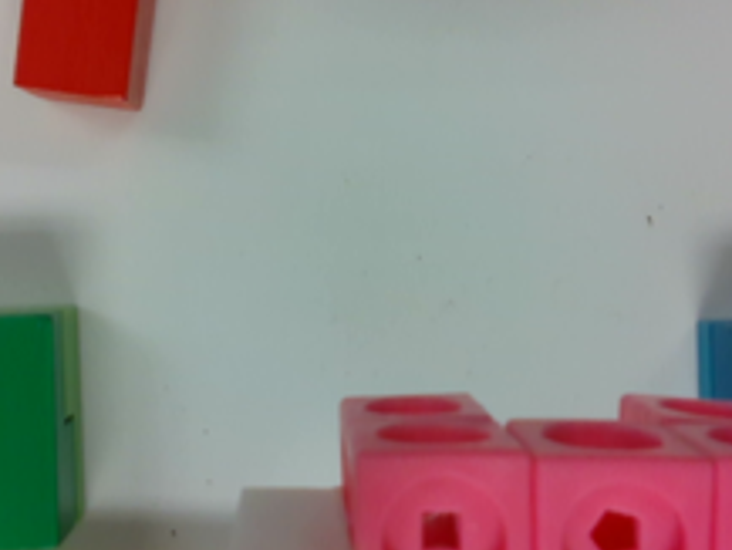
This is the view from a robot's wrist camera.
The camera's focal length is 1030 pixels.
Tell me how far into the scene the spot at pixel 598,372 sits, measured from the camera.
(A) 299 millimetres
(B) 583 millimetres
A
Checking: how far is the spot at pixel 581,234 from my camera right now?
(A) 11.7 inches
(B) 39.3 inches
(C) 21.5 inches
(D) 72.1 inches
A
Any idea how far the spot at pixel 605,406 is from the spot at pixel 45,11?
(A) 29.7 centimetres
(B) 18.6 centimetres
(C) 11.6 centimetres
B
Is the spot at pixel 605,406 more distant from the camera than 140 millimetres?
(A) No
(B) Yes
B
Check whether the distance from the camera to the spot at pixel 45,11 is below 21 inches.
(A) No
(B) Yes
B
